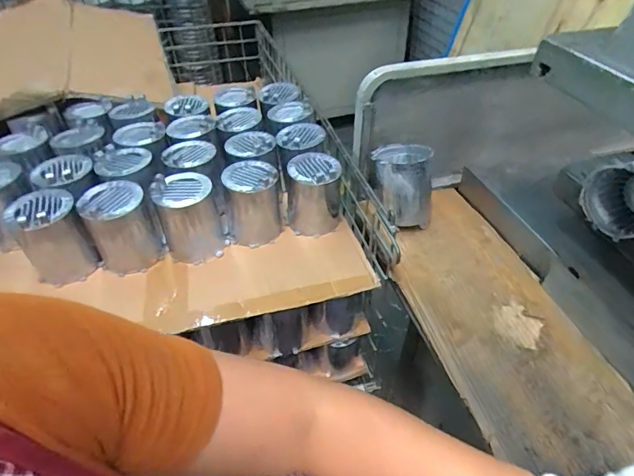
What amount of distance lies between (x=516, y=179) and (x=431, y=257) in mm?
219

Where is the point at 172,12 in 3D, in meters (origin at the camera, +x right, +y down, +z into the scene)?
(-0.509, -0.799, 1.528)

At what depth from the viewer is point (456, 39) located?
1787mm

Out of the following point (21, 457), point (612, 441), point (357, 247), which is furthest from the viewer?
point (357, 247)

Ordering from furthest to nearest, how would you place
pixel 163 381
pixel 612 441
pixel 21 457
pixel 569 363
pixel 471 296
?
1. pixel 471 296
2. pixel 569 363
3. pixel 612 441
4. pixel 163 381
5. pixel 21 457

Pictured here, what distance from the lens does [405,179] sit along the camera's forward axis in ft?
2.15

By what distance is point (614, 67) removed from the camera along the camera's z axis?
1.278 ft

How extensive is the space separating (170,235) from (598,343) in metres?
0.62

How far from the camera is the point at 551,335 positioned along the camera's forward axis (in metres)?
0.56

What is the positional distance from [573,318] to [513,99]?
1.351ft

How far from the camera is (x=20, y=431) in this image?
192 millimetres

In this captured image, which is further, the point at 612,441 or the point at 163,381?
the point at 612,441

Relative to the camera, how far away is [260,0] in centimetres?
174.1

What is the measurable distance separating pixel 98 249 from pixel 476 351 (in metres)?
0.56

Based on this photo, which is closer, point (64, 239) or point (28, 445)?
point (28, 445)

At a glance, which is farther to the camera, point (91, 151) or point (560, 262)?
point (91, 151)

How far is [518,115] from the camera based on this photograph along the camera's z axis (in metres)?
0.77

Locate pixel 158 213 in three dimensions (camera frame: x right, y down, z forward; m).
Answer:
(-0.235, -0.036, 0.644)

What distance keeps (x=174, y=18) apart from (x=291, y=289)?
4.344 ft

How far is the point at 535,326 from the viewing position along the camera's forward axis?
1.864 ft

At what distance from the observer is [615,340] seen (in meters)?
0.50

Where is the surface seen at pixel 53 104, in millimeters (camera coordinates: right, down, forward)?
(-503, -256, 836)

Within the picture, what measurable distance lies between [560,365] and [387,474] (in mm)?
318
